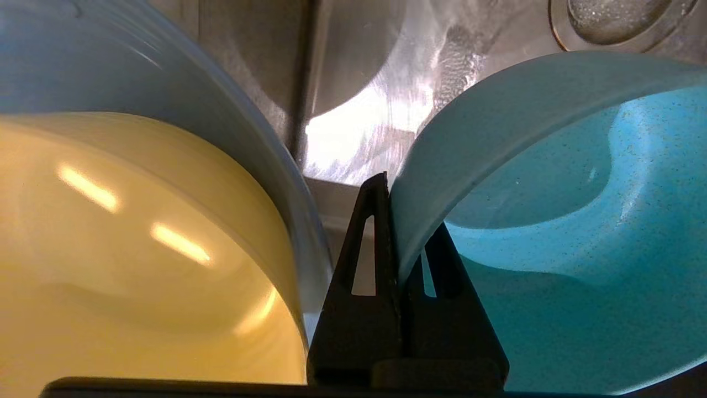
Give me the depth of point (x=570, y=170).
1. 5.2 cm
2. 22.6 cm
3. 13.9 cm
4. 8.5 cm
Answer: 3.
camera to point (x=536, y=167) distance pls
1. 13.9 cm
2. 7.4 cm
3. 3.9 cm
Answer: 1.
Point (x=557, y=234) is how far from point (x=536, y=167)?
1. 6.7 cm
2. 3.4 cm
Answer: 2.
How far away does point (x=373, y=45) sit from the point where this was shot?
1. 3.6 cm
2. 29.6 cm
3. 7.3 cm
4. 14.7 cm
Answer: 2.
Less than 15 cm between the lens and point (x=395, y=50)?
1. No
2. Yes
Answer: 1.
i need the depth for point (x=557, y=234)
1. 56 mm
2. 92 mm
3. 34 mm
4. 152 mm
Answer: 4.
